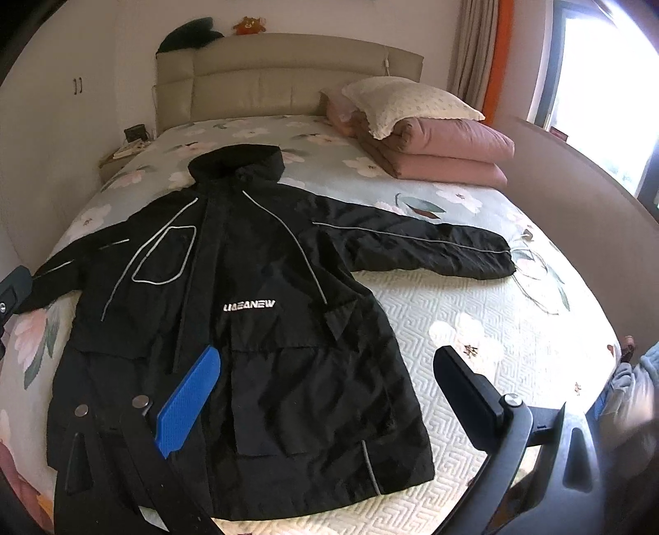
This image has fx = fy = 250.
Tell me how far into the scene the pillow @ (412, 103) sits, measured from the camera. (in cm)

70.8

Next: depth of the spot at (286, 162) minus depth of the chest lettering @ (249, 305). (in cm)

43.6

how far away is the bed @ (474, 312) from the camera in this shot
(in cm)

40.0

